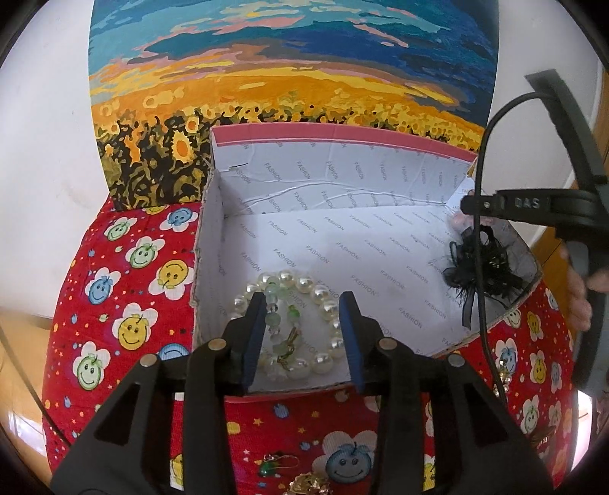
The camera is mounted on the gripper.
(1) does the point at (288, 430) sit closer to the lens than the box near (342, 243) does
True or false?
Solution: true
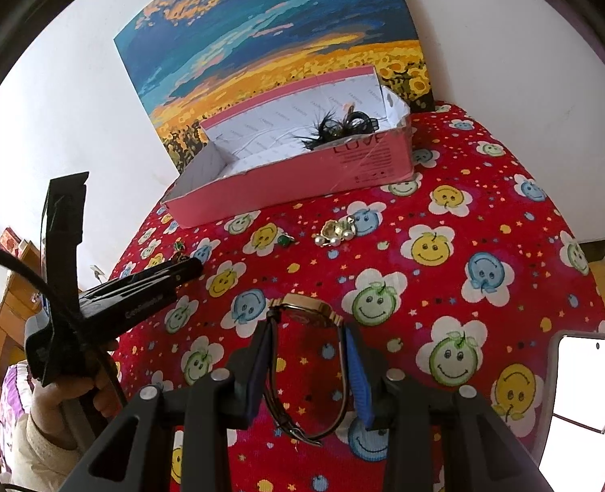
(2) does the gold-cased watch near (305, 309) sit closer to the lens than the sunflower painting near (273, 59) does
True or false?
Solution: true
